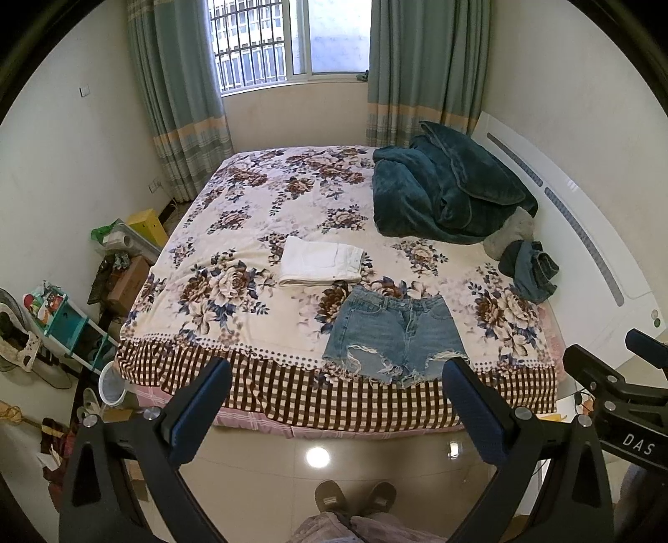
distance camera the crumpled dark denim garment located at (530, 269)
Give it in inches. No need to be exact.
Approximately 28 in.
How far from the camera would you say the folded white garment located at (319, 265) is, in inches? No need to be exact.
Maybe 31 in.
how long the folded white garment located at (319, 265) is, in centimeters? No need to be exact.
Around 25 cm, longest side.
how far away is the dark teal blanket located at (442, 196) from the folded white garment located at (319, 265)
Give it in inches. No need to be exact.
My estimate is 19 in.
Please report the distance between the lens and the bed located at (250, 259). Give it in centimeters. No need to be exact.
Depth: 82 cm.
